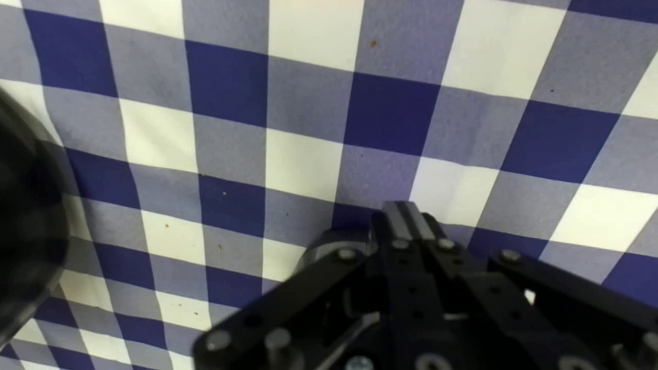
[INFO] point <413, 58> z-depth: 7.2 inches
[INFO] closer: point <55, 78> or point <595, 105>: point <595, 105>
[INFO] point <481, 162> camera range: 8.1 inches
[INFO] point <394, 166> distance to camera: 8.5 inches
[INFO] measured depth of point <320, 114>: 8.1 inches
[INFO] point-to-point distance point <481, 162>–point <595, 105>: 2.2 inches
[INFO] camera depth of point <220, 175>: 9.3 inches
